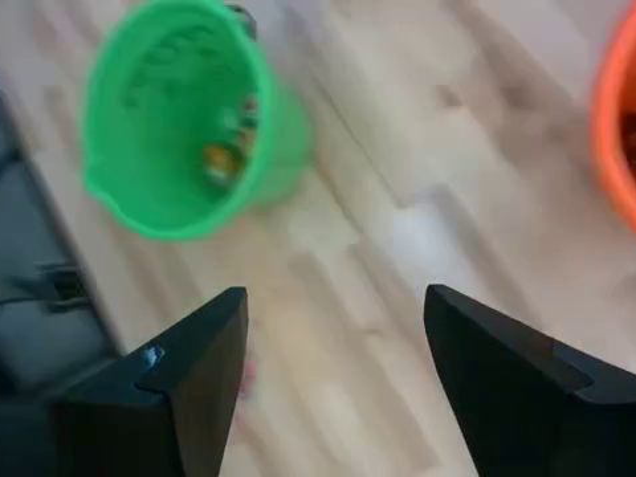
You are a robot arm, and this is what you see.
farther from camera (the point at [596, 102] vs the point at [456, 449]) = the point at [456, 449]
the point at [530, 86] depth (from camera) = 12.6in
closest to lens, the point at [12, 449] or the point at [0, 135] = the point at [12, 449]
the point at [486, 252]/the point at [509, 355] closer to camera = the point at [509, 355]
distance the point at [509, 355] to the point at [530, 86] = 12.0in
